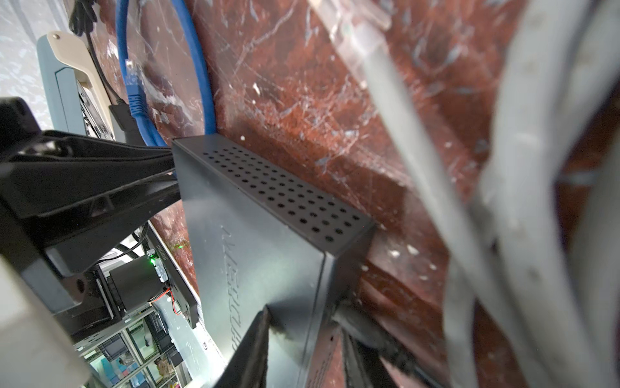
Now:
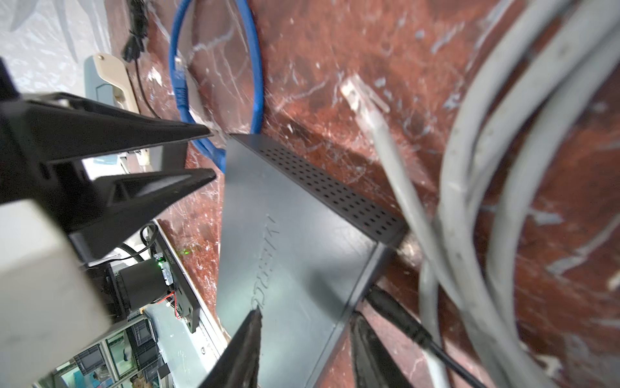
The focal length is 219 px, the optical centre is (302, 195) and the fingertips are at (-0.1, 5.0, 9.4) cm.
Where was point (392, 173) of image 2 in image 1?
[400, 132]
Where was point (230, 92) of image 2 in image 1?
[186, 54]
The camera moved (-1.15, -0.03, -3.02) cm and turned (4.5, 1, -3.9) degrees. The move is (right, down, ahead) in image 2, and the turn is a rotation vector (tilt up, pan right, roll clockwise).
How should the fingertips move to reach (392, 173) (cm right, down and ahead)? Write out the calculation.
Match in image 1: (400, 132)
Lens distortion: small
Without the rotation = (400, 132) rotated by (-4.5, -1, 3.9) degrees = (397, 157)
Disparity in y = 157 − 173 = -16 px
Pixels from centre = 157 − 195 = -38 px
Depth = (focal length × move down − pixels from centre × move ahead) / disparity = (219 × (-0.03) − (-38) × (-3.02)) / (-16) = (-6.57 − 114.76) / (-16) = -121.33 / (-16) = 7.6 cm
Right of the camera = (x − centre x) × depth / focal length = (392 − 302) × 7.6 / 219 = 3.1 cm
Down from the camera = (y − centre y) × depth / focal length = (173 − 195) × 7.6 / 219 = -0.8 cm
Offset = (right, down, depth) − fingertips = (3.1, -0.8, 7.6) − (-0.1, 5.0, 9.4) = (3.2, -5.8, -1.8) cm
Between the fingers? no
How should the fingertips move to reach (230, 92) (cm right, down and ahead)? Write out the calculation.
Match in image 1: (186, 54)
Lens distortion: small
Without the rotation = (186, 54) rotated by (-4.5, -1, 3.9) degrees = (196, 69)
Disparity in x = 196 − 230 = -34 px
Pixels from centre = 196 − 302 = -106 px
Depth = (focal length × move right − pixels from centre × move ahead) / disparity = (219 × (-1.15) − (-106) × (-3.02)) / (-34) = (-251.85 − 320.12) / (-34) = -571.97 / (-34) = 16.8 cm
Right of the camera ≈ -5.5 cm
Down from the camera ≈ -7.4 cm
Offset = (right, down, depth) − fingertips = (-5.5, -7.4, 16.8) − (-0.1, 5.0, 9.4) = (-5.4, -12.4, 7.4) cm
Between the fingers? no
